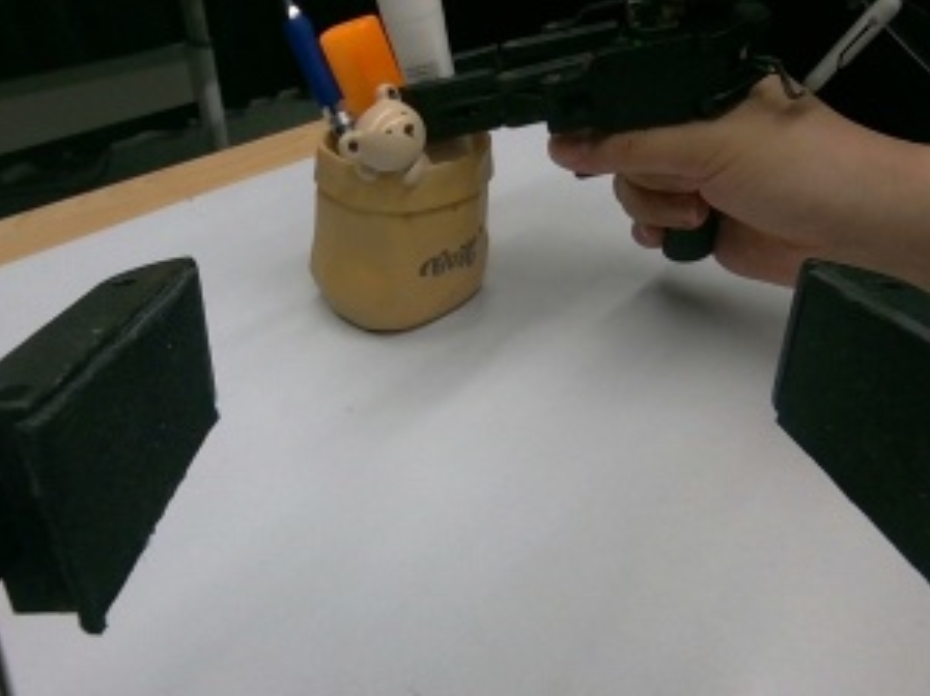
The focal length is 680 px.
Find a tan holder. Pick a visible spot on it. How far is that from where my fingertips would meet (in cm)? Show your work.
Where the fingertips would meet: pixel (504, 335), depth ≈ 11.2 cm
Tan holder: pixel (402, 243), depth ≈ 28.3 cm
Ahead = object depth − fingertip depth = 28.3 − 11.2 = 17.1 cm
Right of the fingertips ≈ -2.7 cm
Down from the fingertips ≈ -3.5 cm
Straight-line distance = √(ahead² + right² + down²) = √(17.1² + (-2.7)² + (-3.5)²) = 17.7 cm
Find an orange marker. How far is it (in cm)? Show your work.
Location: (356, 45)
Edges: (336, 74), (391, 51)
Size in pixels = √((391 − 336)² + (74 − 51)²) = 60 px
Actual size ≈ 2.5 cm
Depth = focal length × actual size / size in pixels = 680 × 2.5 / 60 = 28.3 cm
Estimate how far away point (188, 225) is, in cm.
39.0
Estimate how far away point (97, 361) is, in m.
0.07
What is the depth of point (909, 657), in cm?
19.0
